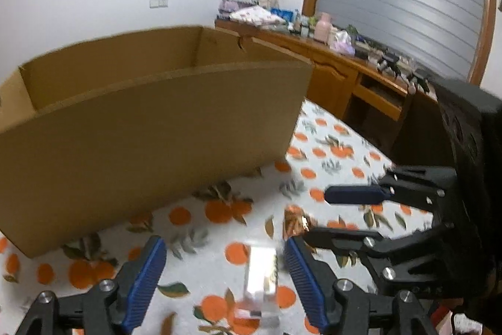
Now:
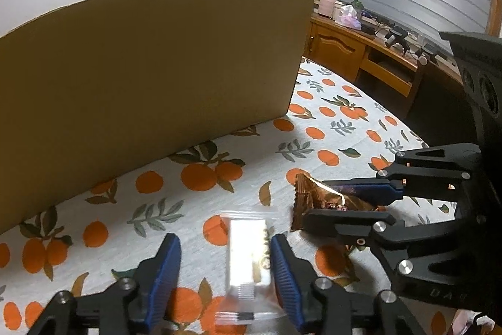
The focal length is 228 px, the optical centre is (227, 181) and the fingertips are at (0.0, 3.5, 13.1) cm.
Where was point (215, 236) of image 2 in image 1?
[234, 258]
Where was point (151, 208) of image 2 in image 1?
[184, 236]
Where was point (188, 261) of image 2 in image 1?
[215, 276]
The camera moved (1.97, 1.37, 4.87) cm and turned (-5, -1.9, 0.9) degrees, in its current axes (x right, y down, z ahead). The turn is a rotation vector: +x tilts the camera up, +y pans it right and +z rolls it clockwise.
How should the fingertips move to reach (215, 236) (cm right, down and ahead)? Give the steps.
In image 1: (234, 258)
Lens distortion: small
Corrected for the turn = (234, 258) rotated by (5, 1.9, -0.9) degrees = (242, 236)
Shift in x = 242 − 215 = 27 px
Pixels from centre = 242 − 227 = 15 px
Depth = (focal length × move right − pixels from centre × move ahead) / shift = (228 × 1.97 − 15 × 4.87) / 27 = (449.16 − 73.05) / 27 = 376.11 / 27 = 13.9 cm
Right of the camera = (x − centre x) × depth / focal length = (215 − 227) × 13.9 / 228 = -0.7 cm
Down from the camera = (y − centre y) × depth / focal length = (236 − 181) × 13.9 / 228 = 3.4 cm
Offset = (right, down, depth) − fingertips = (-0.7, 3.4, 13.9) − (0.0, 3.5, 13.1) = (-0.7, -0.1, 0.8) cm
Is that point where the fingertips would close? maybe
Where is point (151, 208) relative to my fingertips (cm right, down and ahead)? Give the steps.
In image 1: (184, 236)
Lens distortion: small
Corrected for the turn = (184, 236) rotated by (5, 1.9, -0.9) degrees = (193, 216)
Shift in x = 193 − 151 = 42 px
Pixels from centre = 193 − 227 = -34 px
Depth = (focal length × move right − pixels from centre × move ahead) / shift = (228 × 1.97 − (-34) × 4.87) / 42 = (449.16 − (-165.58)) / 42 = 614.74 / 42 = 14.6 cm
Right of the camera ≈ -5.0 cm
Down from the camera ≈ 1.8 cm
Offset = (right, down, depth) − fingertips = (-5.0, 1.8, 14.6) − (0.0, 3.5, 13.1) = (-5.0, -1.7, 1.5) cm
Is that point where the fingertips would close? no
